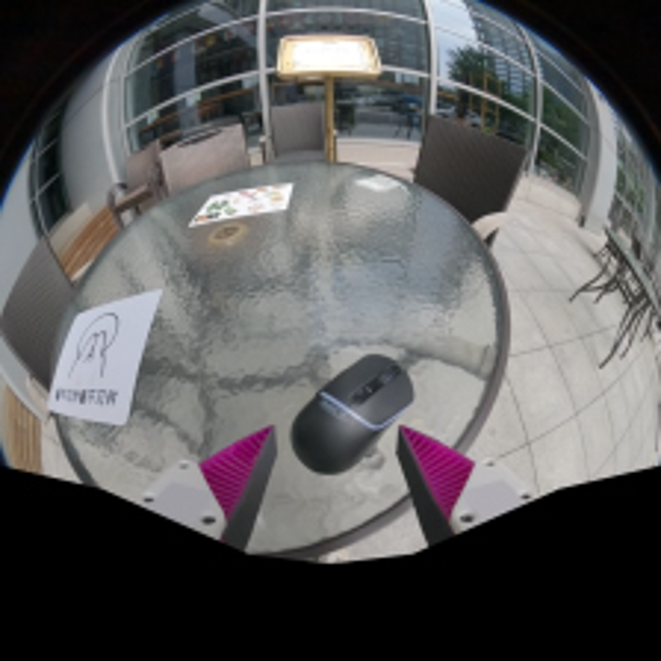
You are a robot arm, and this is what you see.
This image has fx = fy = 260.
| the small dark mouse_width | 56 mm |
